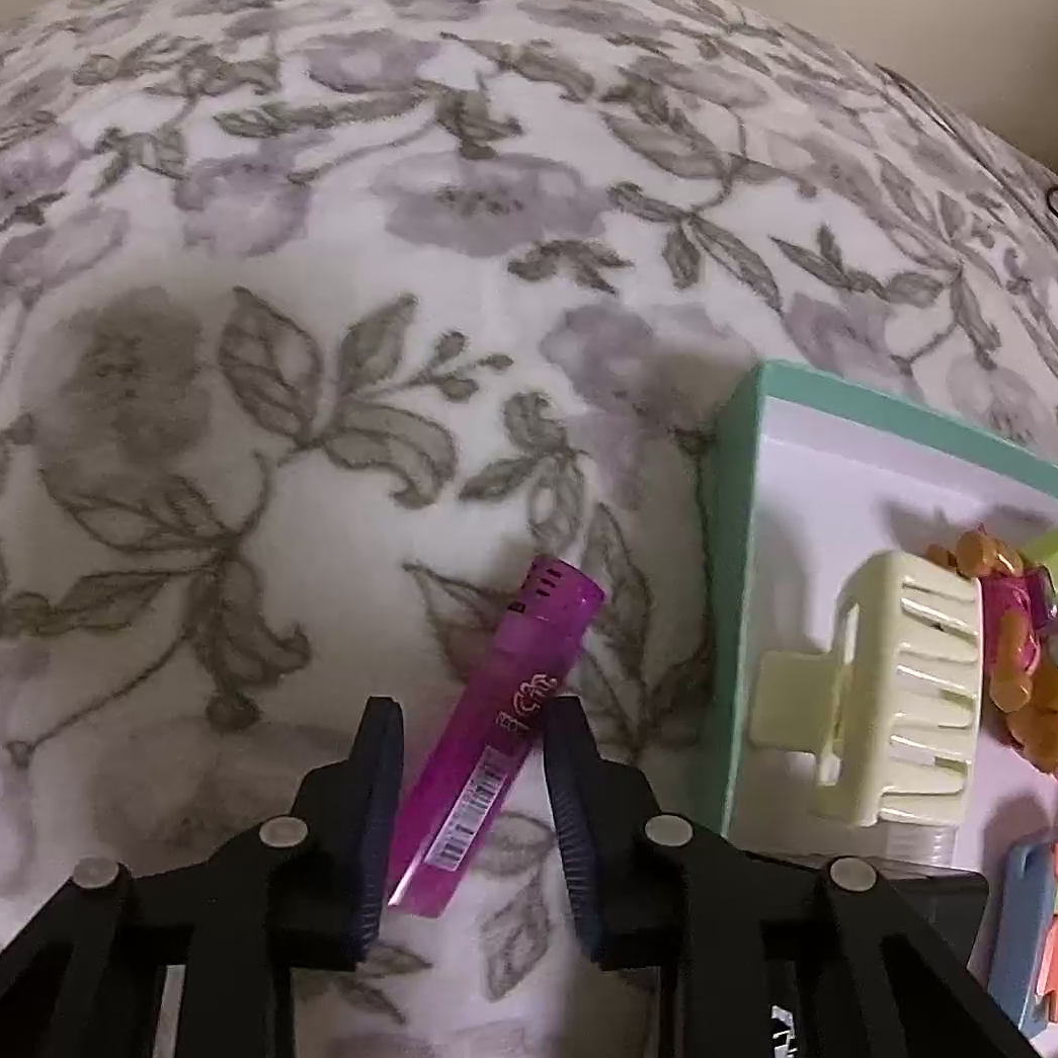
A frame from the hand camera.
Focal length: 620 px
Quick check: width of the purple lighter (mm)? 17 millimetres
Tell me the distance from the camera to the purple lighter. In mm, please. 116 millimetres
